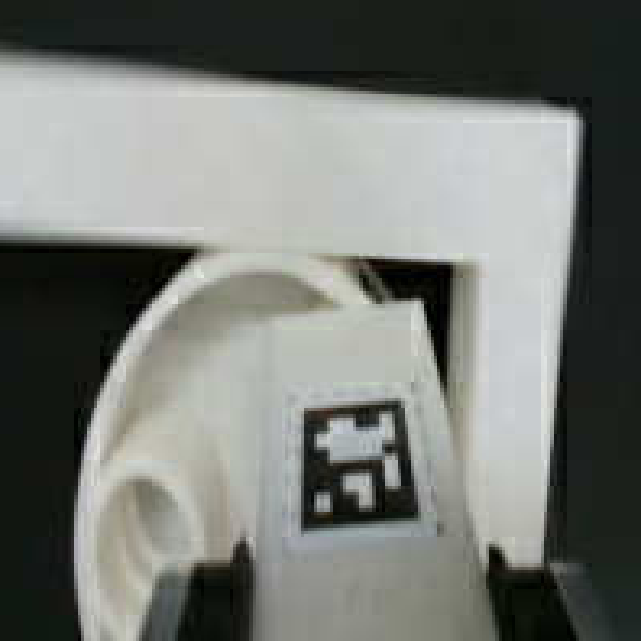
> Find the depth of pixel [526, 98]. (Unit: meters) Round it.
0.14
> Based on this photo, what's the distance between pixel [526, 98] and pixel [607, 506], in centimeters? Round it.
8
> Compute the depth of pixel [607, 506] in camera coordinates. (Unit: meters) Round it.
0.16
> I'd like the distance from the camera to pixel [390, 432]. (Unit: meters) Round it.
0.09
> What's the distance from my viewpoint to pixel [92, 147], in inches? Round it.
5
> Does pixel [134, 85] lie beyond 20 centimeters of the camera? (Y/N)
N
